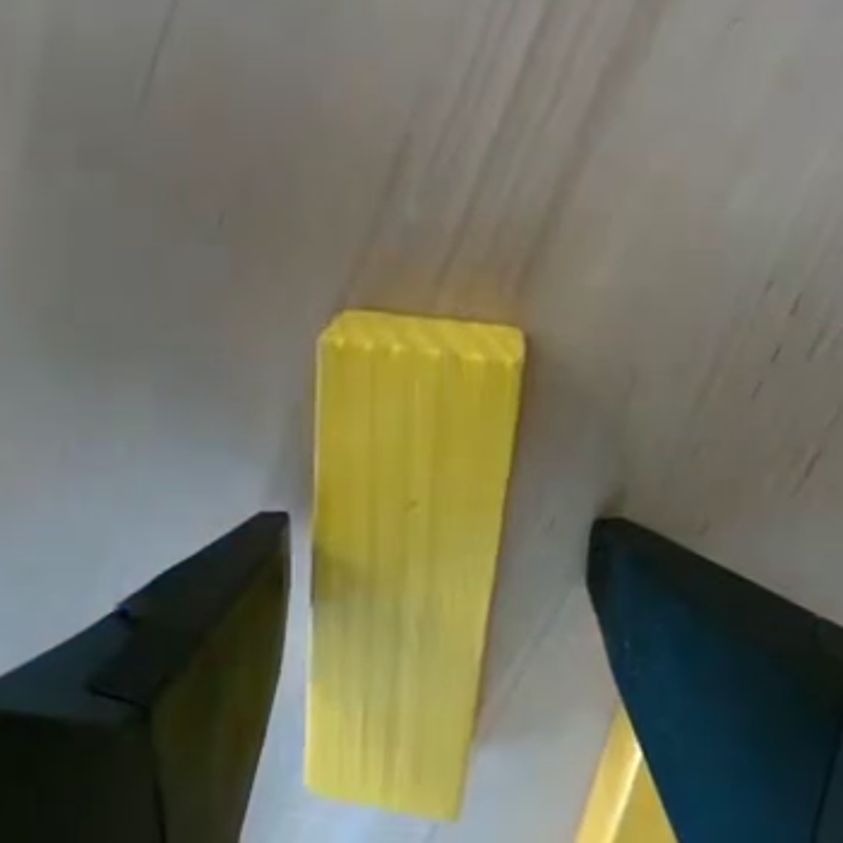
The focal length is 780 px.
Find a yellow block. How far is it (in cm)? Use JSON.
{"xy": [416, 373], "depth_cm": 8.6}
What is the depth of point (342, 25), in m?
0.09
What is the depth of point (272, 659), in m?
0.09
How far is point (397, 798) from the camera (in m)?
0.11
